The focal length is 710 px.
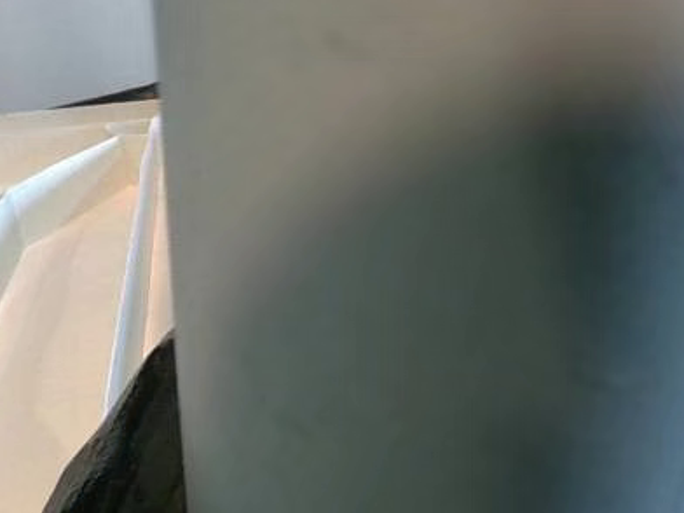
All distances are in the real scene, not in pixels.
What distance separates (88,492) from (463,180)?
0.043 m

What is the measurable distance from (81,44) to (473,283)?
614 millimetres

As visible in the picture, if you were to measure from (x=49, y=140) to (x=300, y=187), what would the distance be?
15.55 inches

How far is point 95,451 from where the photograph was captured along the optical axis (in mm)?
68

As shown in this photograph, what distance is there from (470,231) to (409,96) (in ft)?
0.033

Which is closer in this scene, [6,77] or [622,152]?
[622,152]

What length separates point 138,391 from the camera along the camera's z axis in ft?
0.238

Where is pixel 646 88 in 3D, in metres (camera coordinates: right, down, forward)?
(0.019, -0.011, 0.046)

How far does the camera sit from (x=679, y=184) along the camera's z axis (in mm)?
49

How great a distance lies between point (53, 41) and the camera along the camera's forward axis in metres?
0.585

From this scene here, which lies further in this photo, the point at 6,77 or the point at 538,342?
the point at 6,77

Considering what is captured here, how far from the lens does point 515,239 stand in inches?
1.92

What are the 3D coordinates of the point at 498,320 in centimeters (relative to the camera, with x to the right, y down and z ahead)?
(1.1, 0.5, 5.1)

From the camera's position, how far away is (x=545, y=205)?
0.157 ft

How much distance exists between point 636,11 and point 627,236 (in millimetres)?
15

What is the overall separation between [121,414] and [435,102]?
4.7cm

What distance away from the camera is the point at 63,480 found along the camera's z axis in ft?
0.228

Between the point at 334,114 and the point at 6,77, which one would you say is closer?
the point at 334,114

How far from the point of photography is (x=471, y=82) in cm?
4.5

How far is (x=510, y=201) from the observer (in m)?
0.048

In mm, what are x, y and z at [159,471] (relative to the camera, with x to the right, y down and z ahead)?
(-16, 19, 62)
